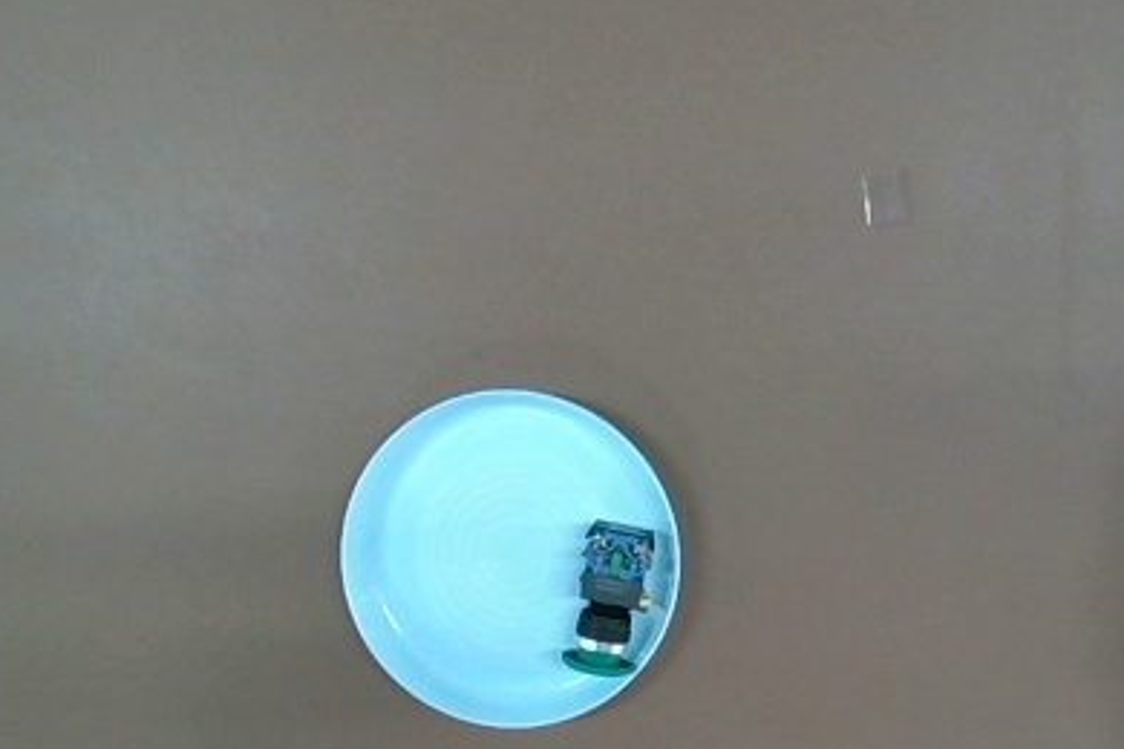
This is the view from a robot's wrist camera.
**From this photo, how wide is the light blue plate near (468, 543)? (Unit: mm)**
Measured across, the light blue plate near (468, 543) comes to 184 millimetres.

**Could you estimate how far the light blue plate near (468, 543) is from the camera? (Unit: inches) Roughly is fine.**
From the lens, the light blue plate near (468, 543) is about 24 inches away.

